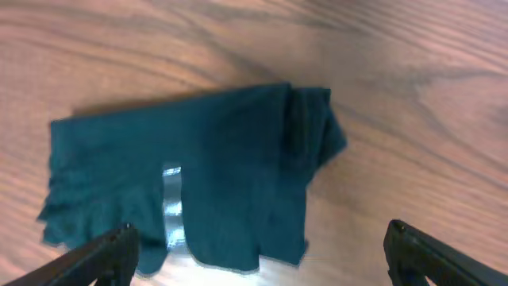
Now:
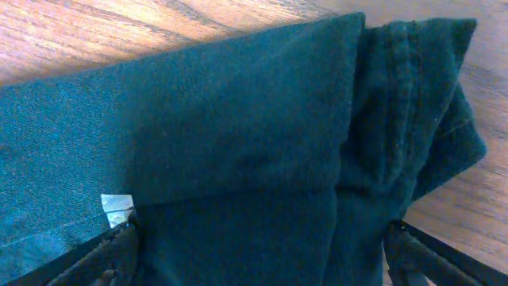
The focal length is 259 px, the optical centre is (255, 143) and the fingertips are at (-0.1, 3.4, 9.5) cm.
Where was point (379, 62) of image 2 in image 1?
[295, 106]
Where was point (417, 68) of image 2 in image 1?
[310, 109]
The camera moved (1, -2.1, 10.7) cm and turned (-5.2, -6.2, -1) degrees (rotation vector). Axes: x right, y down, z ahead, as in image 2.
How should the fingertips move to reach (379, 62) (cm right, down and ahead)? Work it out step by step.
Same point in image 1: (295, 106)
Lens distortion: small
Without the rotation = (295, 106) rotated by (5.2, 6.2, 1) degrees = (326, 81)
Disparity in x = 326 - 379 = -53 px
Pixels from centre = 326 - 255 = 71 px
Depth = (focal length * move right - pixels from centre * move ahead) / disparity = (259 * 1 - 71 * 10.7) / (-53) = (259 - 759.7) / (-53) = -500.7 / (-53) = 9.4 cm
Right of the camera = (x - centre x) * depth / focal length = (379 - 255) * 9.4 / 259 = 4.5 cm
Down from the camera = (y - centre y) * depth / focal length = (62 - 143) * 9.4 / 259 = -2.9 cm
From the fingertips = (right, down, depth) - fingertips = (4.5, -2.9, 9.4) - (-0.1, 3.4, 9.5) = (4.6, -6.3, -0.1) cm
Between the fingers? no
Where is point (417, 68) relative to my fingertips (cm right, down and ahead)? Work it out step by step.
Same point in image 1: (310, 109)
Lens distortion: small
Without the rotation = (310, 109) rotated by (5.2, 6.2, 1) degrees = (342, 85)
Disparity in x = 342 - 417 = -75 px
Pixels from centre = 342 - 255 = 87 px
Depth = (focal length * move right - pixels from centre * move ahead) / disparity = (259 * 1 - 87 * 10.7) / (-75) = (259 - 930.9) / (-75) = -671.9 / (-75) = 9.0 cm
Right of the camera = (x - centre x) * depth / focal length = (417 - 255) * 9.0 / 259 = 5.6 cm
Down from the camera = (y - centre y) * depth / focal length = (68 - 143) * 9.0 / 259 = -2.6 cm
From the fingertips = (right, down, depth) - fingertips = (5.6, -2.6, 9.0) - (-0.1, 3.4, 9.5) = (5.7, -6.0, -0.5) cm
Between the fingers? no
